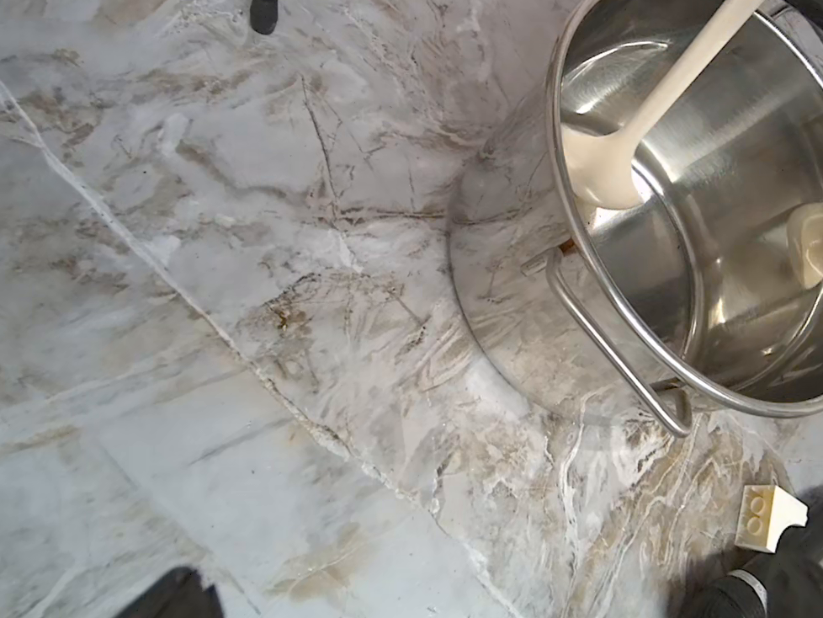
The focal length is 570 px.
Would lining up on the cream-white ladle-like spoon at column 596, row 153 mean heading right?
yes
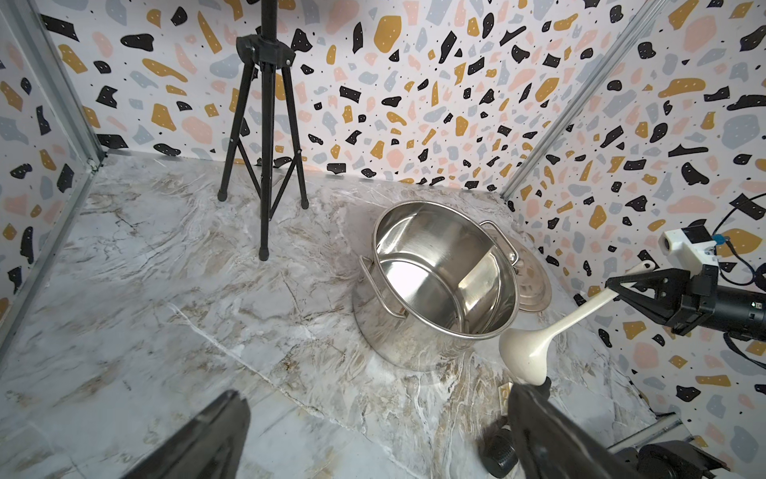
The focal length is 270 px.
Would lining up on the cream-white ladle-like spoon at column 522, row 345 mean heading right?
yes
